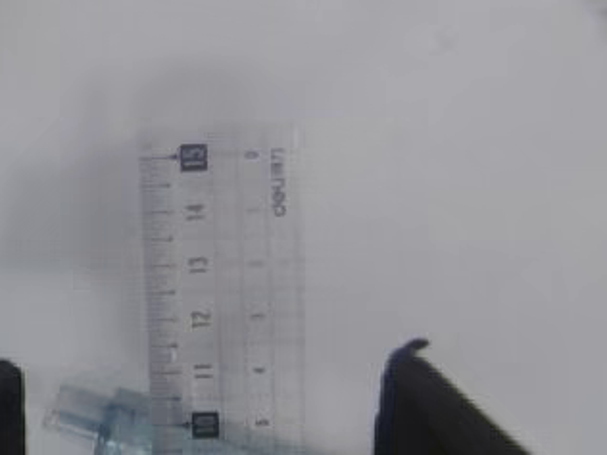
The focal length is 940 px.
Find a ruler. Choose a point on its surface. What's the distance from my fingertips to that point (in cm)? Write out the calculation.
Where the fingertips would meet: at (202, 426), depth ≈ 12.0 cm
Ruler: at (218, 189), depth ≈ 18.2 cm
Forward = object depth - fingertip depth = 18.2 - 12.0 = 6.2 cm
Right of the fingertips ≈ 0.4 cm
Down from the fingertips ≈ -3.0 cm
Total distance = sqrt(forward^2 + right^2 + down^2) = sqrt(6.2^2 + 0.4^2 + (-3.0)^2) = 6.9 cm
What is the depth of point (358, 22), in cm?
18.0
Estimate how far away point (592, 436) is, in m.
0.19
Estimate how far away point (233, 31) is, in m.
0.18
